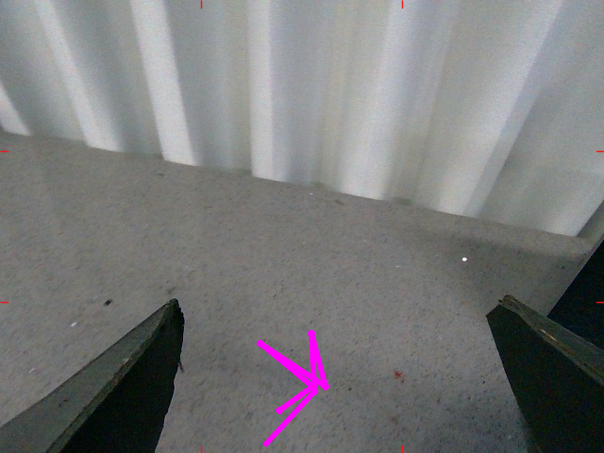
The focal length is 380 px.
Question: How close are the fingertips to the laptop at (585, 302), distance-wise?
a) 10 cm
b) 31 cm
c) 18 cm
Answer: b

